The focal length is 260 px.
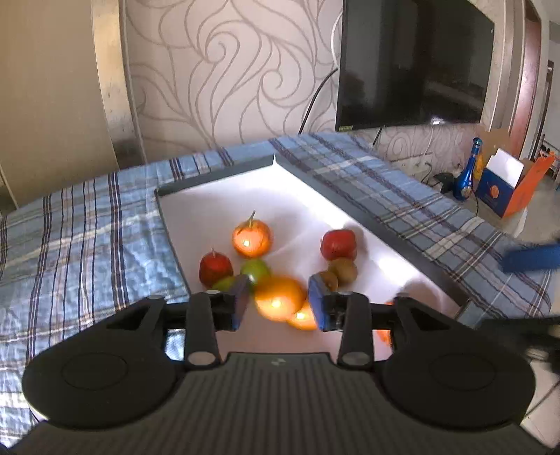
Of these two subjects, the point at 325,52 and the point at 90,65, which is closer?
the point at 90,65

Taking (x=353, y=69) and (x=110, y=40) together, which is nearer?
(x=110, y=40)

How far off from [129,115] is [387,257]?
47.2cm

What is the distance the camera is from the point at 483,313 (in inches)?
7.09

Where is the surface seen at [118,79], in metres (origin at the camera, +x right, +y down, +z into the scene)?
(-0.286, -0.249, 0.349)

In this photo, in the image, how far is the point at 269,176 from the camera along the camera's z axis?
0.358 meters

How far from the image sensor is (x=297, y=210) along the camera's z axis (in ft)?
1.036

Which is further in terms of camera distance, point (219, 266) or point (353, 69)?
point (353, 69)

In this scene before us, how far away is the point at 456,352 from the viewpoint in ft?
0.169

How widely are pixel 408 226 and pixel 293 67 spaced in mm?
465

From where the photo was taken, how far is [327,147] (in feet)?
1.541

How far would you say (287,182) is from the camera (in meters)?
0.346

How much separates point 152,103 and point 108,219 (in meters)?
0.286

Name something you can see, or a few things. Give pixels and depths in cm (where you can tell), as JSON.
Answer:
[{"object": "television", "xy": [413, 67], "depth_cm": 58.5}, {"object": "blurred round orange", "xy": [278, 298]}]

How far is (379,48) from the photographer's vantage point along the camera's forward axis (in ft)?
1.668

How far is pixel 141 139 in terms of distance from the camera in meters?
0.481

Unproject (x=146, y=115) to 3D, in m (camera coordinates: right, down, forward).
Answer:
(-0.277, -0.218, 0.465)

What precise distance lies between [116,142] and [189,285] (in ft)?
1.197
